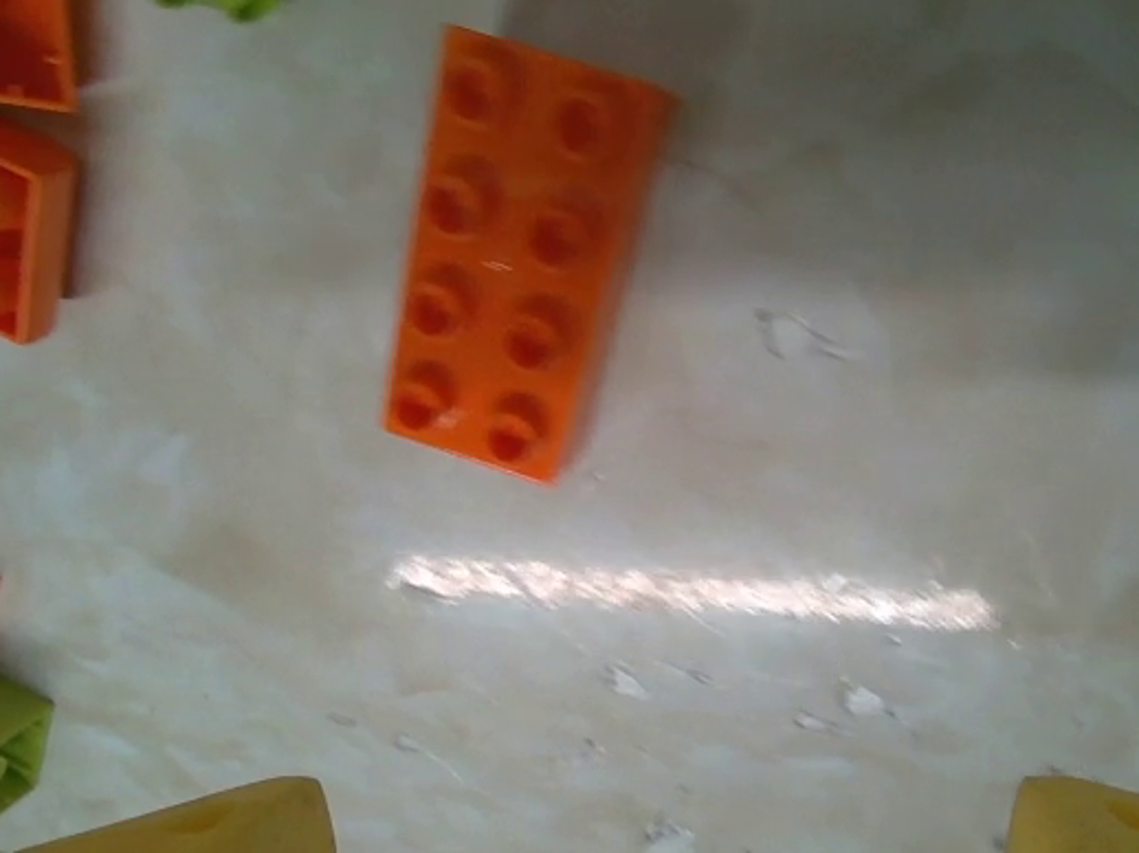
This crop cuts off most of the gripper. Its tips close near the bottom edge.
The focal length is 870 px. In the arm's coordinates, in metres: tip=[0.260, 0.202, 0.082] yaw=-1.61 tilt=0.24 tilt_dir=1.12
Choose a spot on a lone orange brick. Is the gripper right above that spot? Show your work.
Lone orange brick: pixel (526, 251)
Going straight down, the gripper lands at: (753, 549)
Gap right in the image ~ -0.032 m
Gap up in the image ~ 0.055 m
Image right, in the arm's axes = (cos(yaw), sin(yaw)) = (cos(-1.61), sin(-1.61)) = (-0.039, -0.999)
Image up, in the arm's axes = (-sin(yaw), cos(yaw)) = (0.999, -0.039)
Move = gap right * image right + gap up * image up = -0.032 * (-0.039, -0.999) + 0.055 * (0.999, -0.039) = (0.056, 0.030) m
Goal = tip + move = (0.260, 0.202) + (0.056, 0.030) = (0.316, 0.232) m
Distance to move = sqrt(0.056**2 + 0.030**2) = 0.064 m
Lined up (within 0.02 m)? 0.064 >= 0.02, so no
